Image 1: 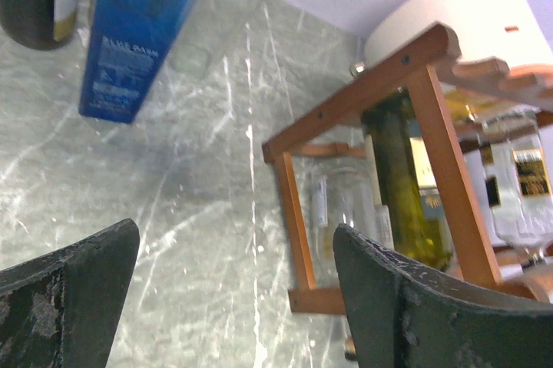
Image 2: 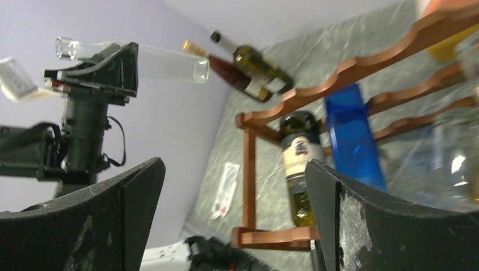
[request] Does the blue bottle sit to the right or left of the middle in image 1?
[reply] Left.
